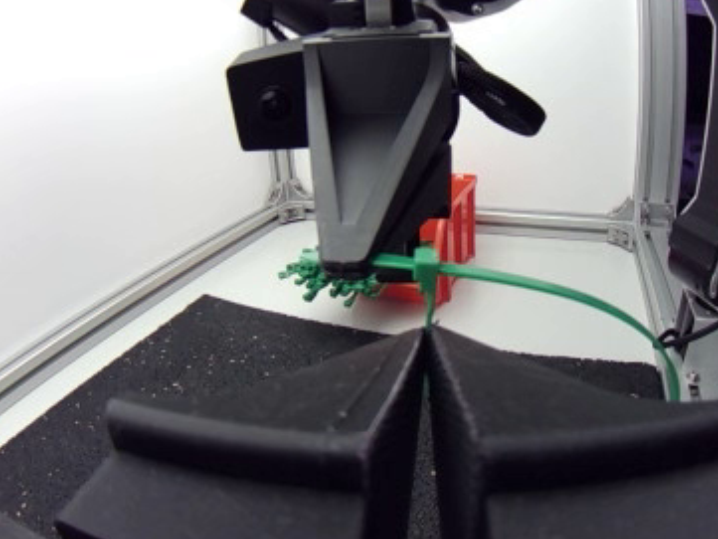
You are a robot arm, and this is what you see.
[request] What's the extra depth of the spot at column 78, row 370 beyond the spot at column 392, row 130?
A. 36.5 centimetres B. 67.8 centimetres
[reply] A
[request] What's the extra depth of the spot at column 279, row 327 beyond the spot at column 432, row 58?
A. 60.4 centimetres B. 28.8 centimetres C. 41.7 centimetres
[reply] C
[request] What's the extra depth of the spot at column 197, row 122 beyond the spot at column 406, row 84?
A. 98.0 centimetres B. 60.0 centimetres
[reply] B
